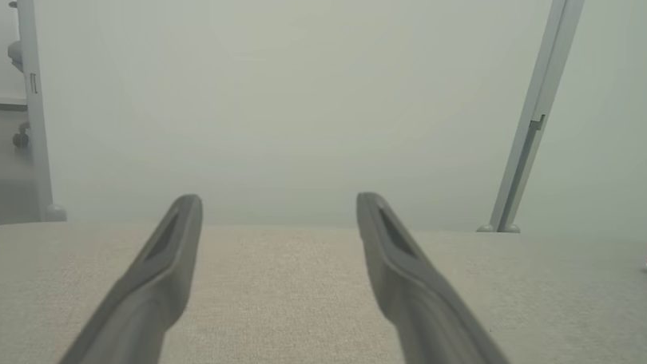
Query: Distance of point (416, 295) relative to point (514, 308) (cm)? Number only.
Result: 37.2
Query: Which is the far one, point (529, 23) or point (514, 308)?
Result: point (529, 23)
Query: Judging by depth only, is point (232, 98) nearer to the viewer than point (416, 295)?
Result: No.
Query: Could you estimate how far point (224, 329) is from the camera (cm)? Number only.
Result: 31.3
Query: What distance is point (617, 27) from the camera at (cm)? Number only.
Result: 80.6
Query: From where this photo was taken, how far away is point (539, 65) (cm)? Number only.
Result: 81.9
